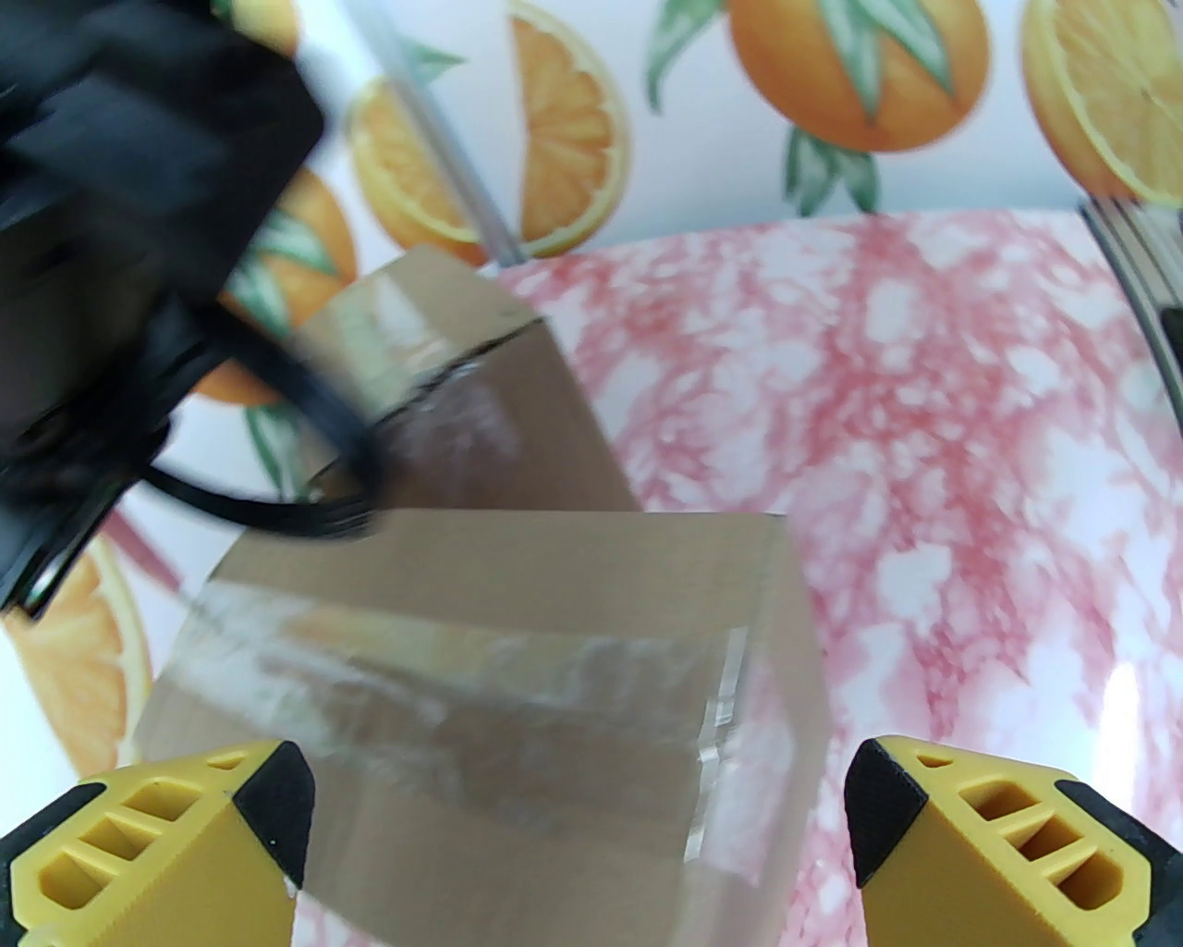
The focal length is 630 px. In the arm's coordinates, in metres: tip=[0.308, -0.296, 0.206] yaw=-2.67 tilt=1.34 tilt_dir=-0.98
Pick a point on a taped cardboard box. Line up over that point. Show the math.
Taped cardboard box: at (560, 728)
Where the gripper would land: (622, 817)
Gap right in the image ~ -0.012 m
Gap up in the image ~ 0.023 m
Image right, in the arm's axes = (cos(yaw), sin(yaw)) = (cos(-2.67), sin(-2.67)) = (-0.891, -0.454)
Image up, in the arm's axes = (-sin(yaw), cos(yaw)) = (0.454, -0.891)
Move = gap right * image right + gap up * image up = -0.012 * (-0.891, -0.454) + 0.023 * (0.454, -0.891) = (0.021, -0.015) m
New position = tip + move = (0.308, -0.296) + (0.021, -0.015) = (0.329, -0.311) m
Distance to move = sqrt(0.021**2 + (-0.015)**2) = 0.026 m
Lined up before moving (within 0.02 m)? 0.026 >= 0.02, so no
